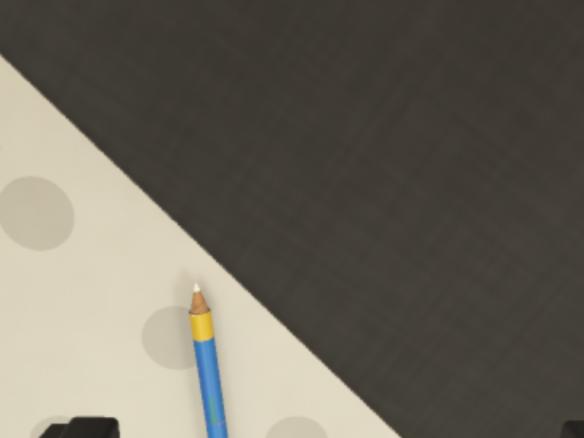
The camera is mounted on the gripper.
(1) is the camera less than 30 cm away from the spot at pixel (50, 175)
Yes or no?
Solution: Yes.
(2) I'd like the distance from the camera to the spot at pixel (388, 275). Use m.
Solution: Looks like 0.177 m.
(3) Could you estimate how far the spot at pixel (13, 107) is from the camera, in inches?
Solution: I'd estimate 6.3 in.
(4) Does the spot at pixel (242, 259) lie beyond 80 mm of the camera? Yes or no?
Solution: Yes.
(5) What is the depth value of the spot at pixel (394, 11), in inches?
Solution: About 6.3 in from the camera.
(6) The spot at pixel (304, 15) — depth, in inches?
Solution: Maybe 6.3 in.
